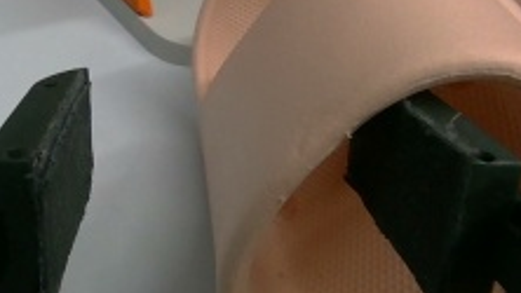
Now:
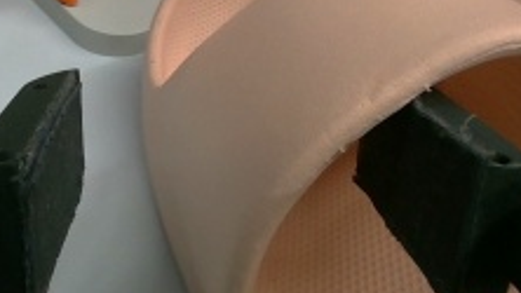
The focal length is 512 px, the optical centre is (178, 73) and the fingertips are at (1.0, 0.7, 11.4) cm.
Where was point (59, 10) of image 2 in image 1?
[135, 20]
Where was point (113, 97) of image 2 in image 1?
[181, 104]
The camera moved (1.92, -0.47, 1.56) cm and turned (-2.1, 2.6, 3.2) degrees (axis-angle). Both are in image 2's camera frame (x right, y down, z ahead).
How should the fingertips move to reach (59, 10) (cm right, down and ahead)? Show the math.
Match in image 1: (135, 20)
Lens distortion: small
Corrected for the turn = (135, 20) rotated by (2.1, -2.6, -3.2) degrees = (108, 4)
Disparity in x = 108 − 59 = 49 px
Pixels from centre = 108 − 178 = -70 px
Depth = (focal length × move right − pixels from centre × move ahead) ÷ disparity = (512 × 1.92 − (-70) × 1.56) ÷ 49 = (983.04 − (-109.2)) ÷ 49 = 1092.24 ÷ 49 = 22.3 cm
Right of the camera = (x − centre x) × depth ÷ focal length = (59 − 178) × 22.3 ÷ 512 = -5.2 cm
Down from the camera = (y − centre y) × depth ÷ focal length = (10 − 73) × 22.3 ÷ 512 = -2.7 cm
Offset = (right, down, depth) − fingertips = (-5.2, -2.7, 22.3) − (1.0, 0.7, 11.4) = (-6.2, -3.4, 10.9) cm
Between the fingers? no
